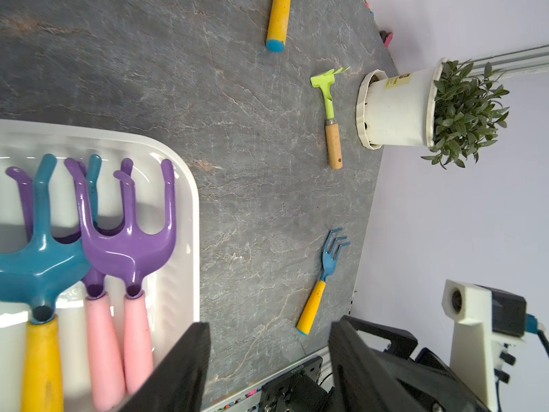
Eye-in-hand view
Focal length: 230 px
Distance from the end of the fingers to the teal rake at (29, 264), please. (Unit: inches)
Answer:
7.0in.
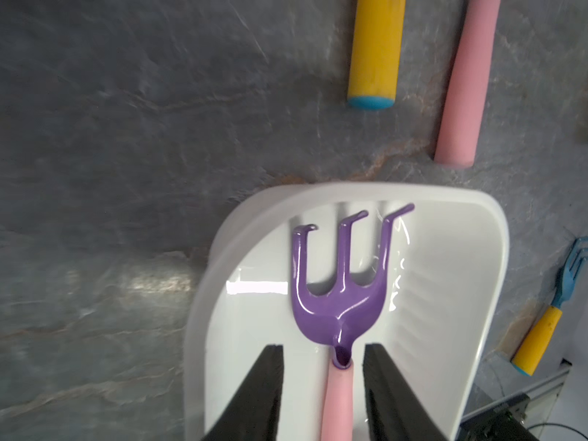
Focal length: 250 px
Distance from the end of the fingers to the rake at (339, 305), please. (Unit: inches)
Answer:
2.7in.
